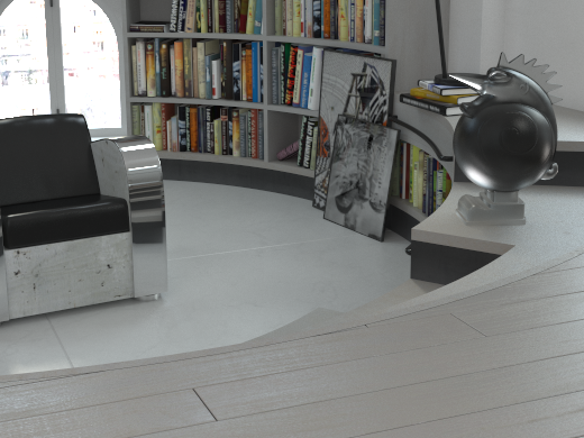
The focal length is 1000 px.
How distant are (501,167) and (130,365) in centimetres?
172

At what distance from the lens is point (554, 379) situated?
185 centimetres

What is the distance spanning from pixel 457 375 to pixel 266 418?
386 millimetres

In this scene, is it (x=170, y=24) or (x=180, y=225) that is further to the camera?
(x=170, y=24)

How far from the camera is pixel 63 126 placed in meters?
4.30

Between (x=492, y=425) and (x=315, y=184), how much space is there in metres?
3.80

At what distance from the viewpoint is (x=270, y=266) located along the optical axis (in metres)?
4.53

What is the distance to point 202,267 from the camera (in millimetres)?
4515

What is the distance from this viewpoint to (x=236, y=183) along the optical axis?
5909 mm

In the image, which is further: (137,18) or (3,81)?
(3,81)

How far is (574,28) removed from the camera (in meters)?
4.35

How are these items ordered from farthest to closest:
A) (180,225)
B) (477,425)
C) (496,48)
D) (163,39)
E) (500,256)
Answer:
(163,39) → (180,225) → (496,48) → (500,256) → (477,425)

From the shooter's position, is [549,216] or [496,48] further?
[496,48]

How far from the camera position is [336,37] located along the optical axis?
5.31m

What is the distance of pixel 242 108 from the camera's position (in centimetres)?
590

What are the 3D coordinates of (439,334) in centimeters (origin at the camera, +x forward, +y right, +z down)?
(204, 29, 23)

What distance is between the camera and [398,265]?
14.9ft

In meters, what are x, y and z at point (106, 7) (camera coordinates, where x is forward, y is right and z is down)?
(6.27, -1.19, -1.36)

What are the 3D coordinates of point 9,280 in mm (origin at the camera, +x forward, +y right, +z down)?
(3778, -1088, 238)

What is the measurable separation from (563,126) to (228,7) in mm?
2321

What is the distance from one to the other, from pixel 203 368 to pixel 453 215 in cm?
178

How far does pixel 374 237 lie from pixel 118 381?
3.19 m

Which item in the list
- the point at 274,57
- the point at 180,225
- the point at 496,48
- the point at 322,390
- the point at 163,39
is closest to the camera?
the point at 322,390
